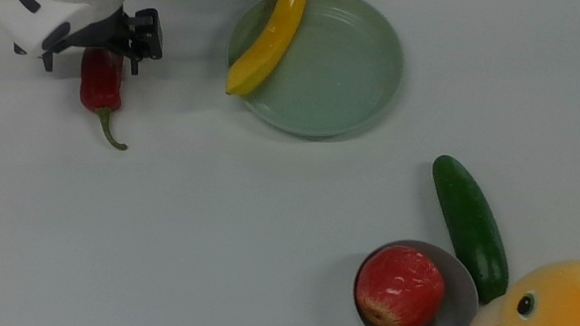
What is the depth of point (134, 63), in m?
0.947
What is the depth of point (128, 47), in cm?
91.5
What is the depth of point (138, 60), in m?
0.937
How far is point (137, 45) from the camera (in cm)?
93.2
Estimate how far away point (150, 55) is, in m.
0.928
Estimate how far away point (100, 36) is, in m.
0.844
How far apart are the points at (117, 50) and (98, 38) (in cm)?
6.1
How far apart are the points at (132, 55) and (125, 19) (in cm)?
5.2
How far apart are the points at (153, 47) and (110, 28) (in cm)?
7.5
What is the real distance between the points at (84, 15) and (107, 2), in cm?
2.3
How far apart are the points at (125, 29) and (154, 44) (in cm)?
3.6
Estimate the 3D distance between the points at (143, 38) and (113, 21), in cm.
6.0
